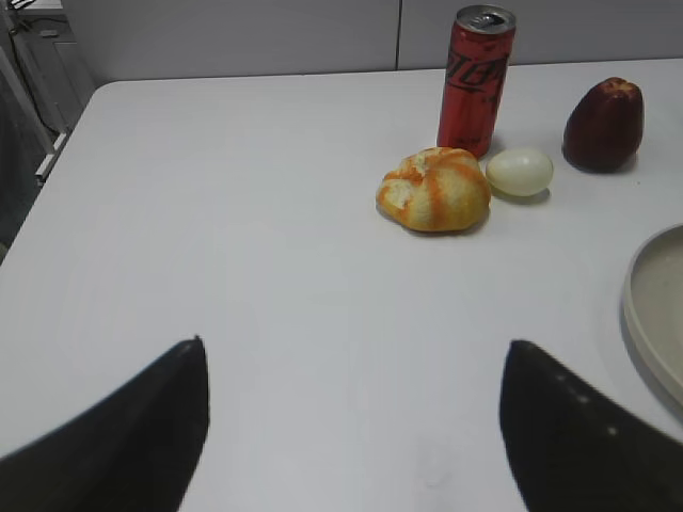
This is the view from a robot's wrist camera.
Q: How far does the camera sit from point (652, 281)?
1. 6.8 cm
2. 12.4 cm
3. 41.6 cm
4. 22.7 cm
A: 3. 41.6 cm
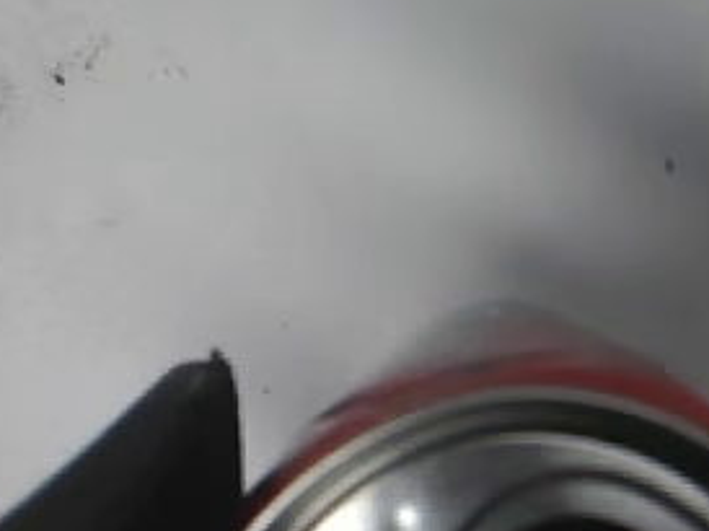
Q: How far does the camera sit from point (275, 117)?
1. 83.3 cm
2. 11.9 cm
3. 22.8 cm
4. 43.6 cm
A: 3. 22.8 cm
